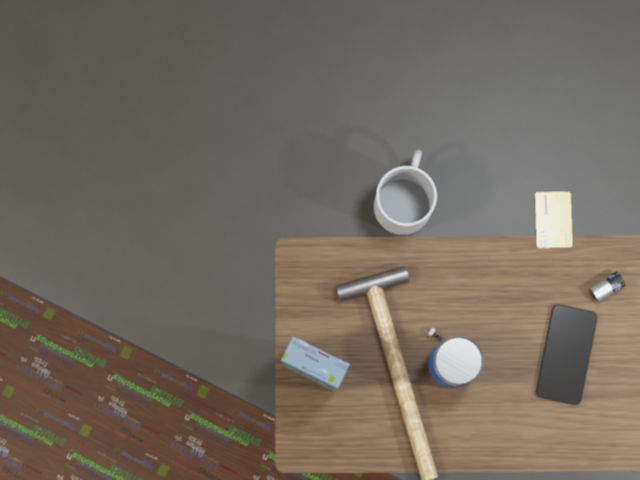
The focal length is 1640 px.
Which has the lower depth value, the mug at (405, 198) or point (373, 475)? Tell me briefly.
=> The nearer one is the mug at (405, 198).
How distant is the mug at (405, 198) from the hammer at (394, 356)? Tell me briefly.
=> 0.25 metres
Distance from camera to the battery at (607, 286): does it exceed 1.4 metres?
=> yep
